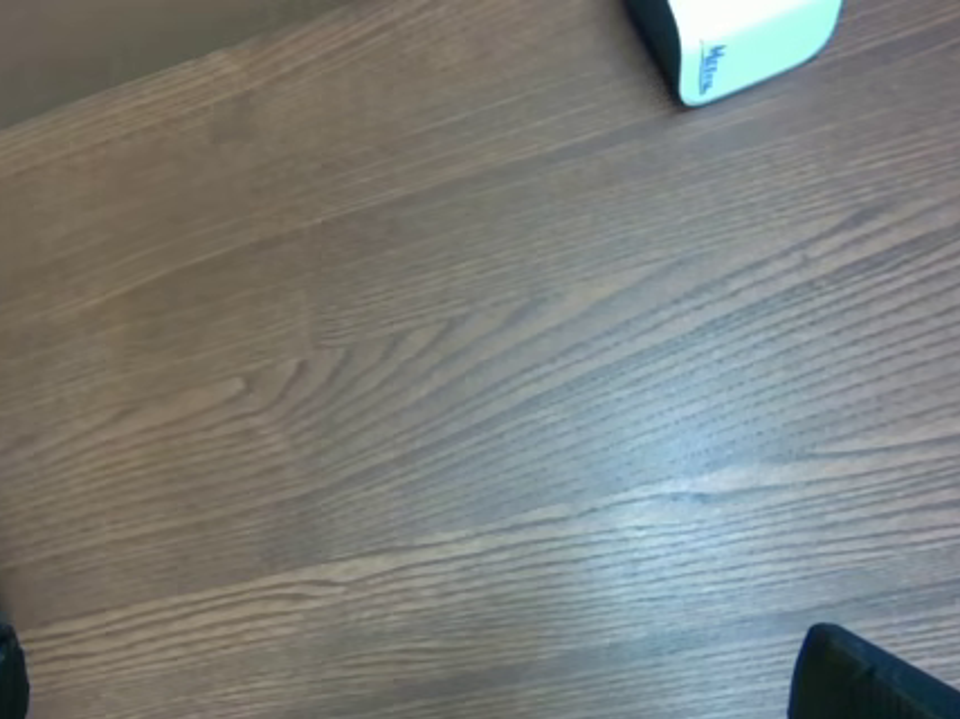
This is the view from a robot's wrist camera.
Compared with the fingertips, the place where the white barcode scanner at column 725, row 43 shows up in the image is higher.
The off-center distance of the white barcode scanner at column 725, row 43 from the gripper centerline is 0.18 m right.
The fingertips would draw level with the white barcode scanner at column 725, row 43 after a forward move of 0.37 m.
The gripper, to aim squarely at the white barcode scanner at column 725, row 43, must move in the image up.
